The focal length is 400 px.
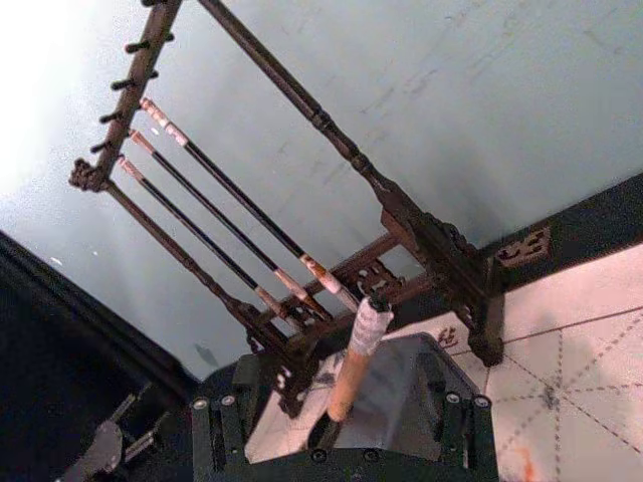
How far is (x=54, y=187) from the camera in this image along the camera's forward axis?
72.8 centimetres

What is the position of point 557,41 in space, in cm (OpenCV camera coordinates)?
(17.2, -14.5, 28.4)

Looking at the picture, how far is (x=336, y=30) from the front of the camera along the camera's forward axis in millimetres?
343

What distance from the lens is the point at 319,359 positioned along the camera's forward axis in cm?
49.3

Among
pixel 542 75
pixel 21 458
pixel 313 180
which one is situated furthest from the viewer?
pixel 21 458

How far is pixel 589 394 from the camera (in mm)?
208

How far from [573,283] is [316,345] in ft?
1.016

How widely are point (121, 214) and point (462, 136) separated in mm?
586

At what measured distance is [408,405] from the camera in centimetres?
22.7

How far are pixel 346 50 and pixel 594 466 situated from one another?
1.109 ft

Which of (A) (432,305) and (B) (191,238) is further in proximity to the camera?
(B) (191,238)

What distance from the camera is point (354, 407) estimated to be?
0.814 feet

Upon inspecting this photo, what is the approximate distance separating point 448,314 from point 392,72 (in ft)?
0.731

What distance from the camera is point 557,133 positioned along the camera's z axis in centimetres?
31.9

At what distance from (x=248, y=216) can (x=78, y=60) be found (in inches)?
11.55

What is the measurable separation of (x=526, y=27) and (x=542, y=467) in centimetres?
28.8

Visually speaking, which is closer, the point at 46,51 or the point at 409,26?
the point at 409,26

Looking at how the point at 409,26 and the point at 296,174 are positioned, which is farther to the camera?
the point at 296,174

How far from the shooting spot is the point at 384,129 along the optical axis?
15.00 inches

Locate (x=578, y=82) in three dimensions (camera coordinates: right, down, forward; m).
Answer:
(0.194, -0.119, 0.293)

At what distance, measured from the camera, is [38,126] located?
2.060ft

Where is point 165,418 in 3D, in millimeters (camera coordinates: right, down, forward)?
(-168, 193, 428)

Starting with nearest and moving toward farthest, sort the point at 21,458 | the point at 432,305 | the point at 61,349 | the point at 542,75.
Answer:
1. the point at 542,75
2. the point at 432,305
3. the point at 21,458
4. the point at 61,349
